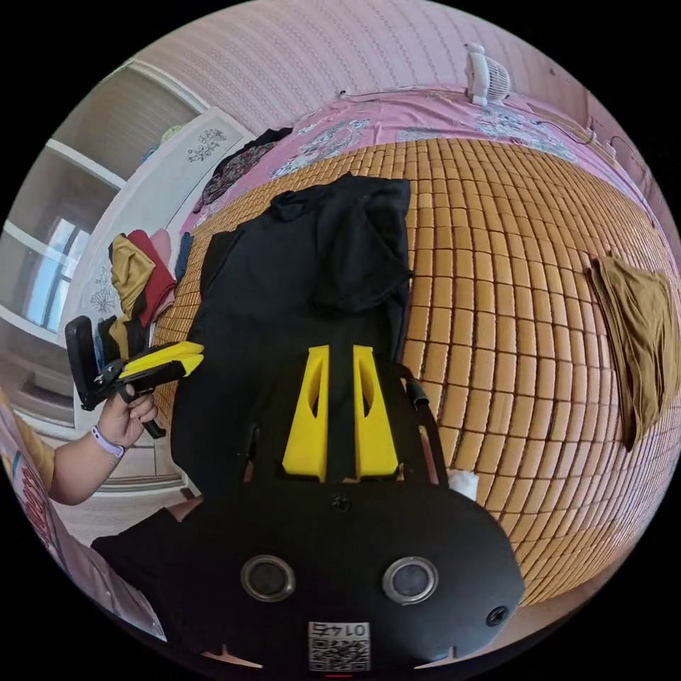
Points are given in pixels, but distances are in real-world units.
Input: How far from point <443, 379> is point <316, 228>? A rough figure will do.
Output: approx. 32cm
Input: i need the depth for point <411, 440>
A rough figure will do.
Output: approx. 7cm
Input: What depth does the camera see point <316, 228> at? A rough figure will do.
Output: approx. 32cm
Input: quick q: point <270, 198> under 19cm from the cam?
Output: no
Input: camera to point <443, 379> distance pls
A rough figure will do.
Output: approx. 18cm
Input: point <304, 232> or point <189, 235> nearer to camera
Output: point <304, 232>
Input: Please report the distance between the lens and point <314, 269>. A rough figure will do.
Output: approx. 30cm
